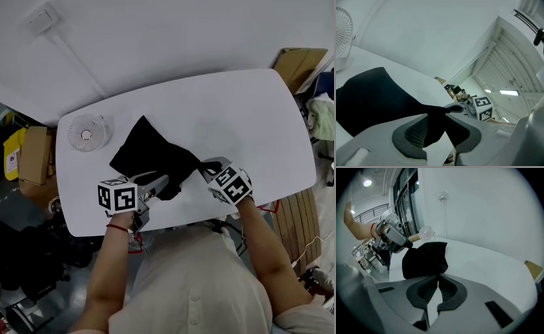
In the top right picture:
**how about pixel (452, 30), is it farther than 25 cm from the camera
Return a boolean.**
true

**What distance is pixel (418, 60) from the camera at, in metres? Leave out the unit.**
0.576

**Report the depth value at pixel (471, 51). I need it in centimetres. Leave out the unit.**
116.1

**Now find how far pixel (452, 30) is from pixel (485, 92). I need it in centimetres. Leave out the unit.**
487.7

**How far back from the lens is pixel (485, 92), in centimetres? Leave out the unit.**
388.5

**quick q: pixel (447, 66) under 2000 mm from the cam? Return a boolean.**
true

